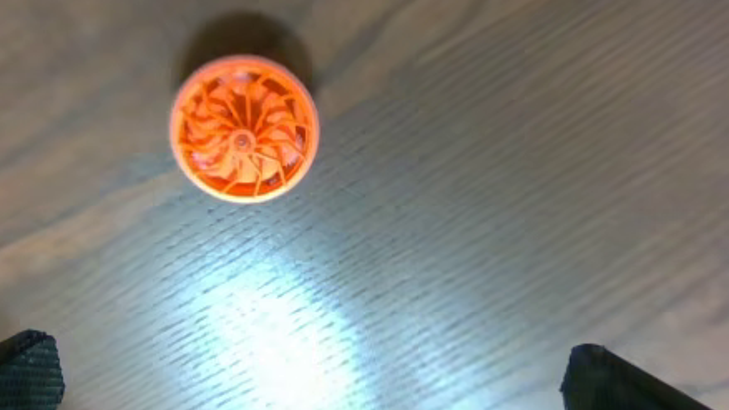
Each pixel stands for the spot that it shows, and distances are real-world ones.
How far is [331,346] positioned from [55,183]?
0.134 m

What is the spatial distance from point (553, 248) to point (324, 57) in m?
0.129

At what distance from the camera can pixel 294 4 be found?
19.2cm

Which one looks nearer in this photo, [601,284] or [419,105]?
[419,105]

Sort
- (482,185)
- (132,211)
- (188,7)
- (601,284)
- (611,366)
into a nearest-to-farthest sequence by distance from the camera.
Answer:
(611,366)
(188,7)
(132,211)
(482,185)
(601,284)

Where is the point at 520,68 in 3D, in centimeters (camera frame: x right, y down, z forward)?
(6.0, -5.3, 21.5)

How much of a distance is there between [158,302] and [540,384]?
0.594 feet

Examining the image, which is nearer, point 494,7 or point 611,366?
point 611,366

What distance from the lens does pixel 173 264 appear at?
0.218 m

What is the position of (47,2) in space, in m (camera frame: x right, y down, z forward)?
(-0.112, -0.072, 0.177)

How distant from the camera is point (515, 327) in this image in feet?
0.837

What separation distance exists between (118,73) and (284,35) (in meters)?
0.063

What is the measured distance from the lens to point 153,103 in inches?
7.67

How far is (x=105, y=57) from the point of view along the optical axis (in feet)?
0.611

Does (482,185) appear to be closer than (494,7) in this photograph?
No

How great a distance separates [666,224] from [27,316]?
0.278m

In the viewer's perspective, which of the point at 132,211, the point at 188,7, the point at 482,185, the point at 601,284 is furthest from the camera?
the point at 601,284

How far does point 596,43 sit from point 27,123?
22.1 centimetres

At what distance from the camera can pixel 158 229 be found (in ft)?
0.694

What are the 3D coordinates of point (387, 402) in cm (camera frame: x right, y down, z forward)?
(1.0, 9.2, 25.8)

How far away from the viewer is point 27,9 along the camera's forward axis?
0.578ft

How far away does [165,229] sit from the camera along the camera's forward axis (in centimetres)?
21.2

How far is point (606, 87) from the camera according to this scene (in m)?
0.223
